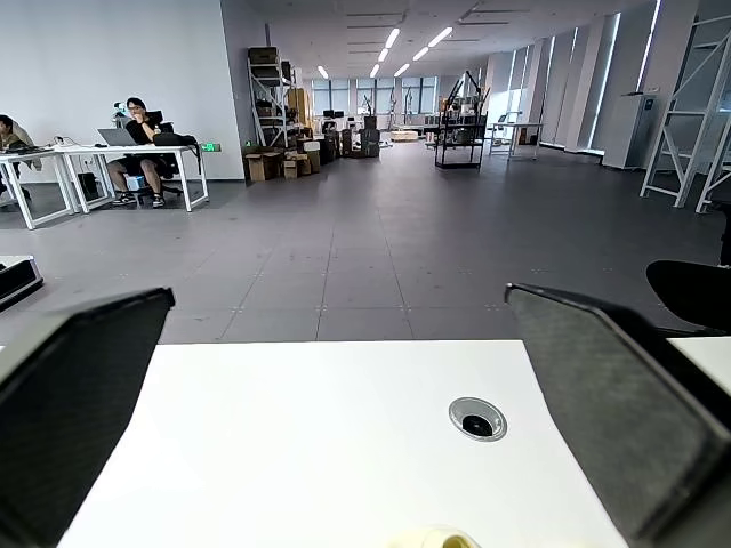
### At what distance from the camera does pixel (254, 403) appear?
Somewhere near 16.6 inches.

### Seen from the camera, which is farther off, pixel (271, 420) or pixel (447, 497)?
Pixel (271, 420), it's more distant.

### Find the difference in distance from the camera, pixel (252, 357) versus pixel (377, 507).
Approximately 8.0 inches.

